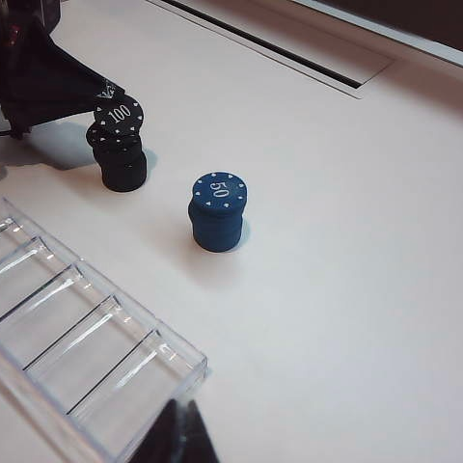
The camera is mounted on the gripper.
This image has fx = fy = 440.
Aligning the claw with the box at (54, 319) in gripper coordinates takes 0.109 m left and 0.127 m down.
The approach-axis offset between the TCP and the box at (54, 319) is 0.160 m.
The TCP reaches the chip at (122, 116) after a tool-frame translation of 0.079 m left, 0.026 m down and 0.290 m forward.
